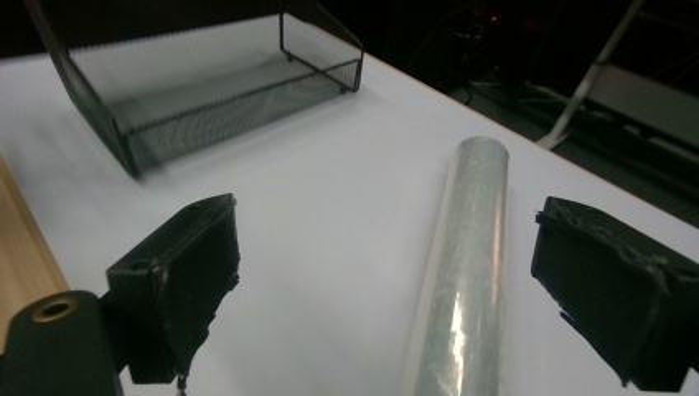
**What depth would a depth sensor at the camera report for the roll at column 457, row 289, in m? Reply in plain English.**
Roughly 0.237 m from the viewpoint.

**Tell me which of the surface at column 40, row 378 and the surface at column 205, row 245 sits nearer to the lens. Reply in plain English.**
The surface at column 40, row 378 is nearer the lens.

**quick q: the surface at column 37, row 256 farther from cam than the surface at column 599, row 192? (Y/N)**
N

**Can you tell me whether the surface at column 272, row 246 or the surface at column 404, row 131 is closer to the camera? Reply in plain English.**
That's the surface at column 272, row 246.

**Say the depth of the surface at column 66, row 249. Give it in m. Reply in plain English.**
Its depth is about 0.283 m.

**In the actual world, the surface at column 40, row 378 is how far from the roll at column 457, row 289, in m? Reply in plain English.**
About 0.225 m, straight-line.

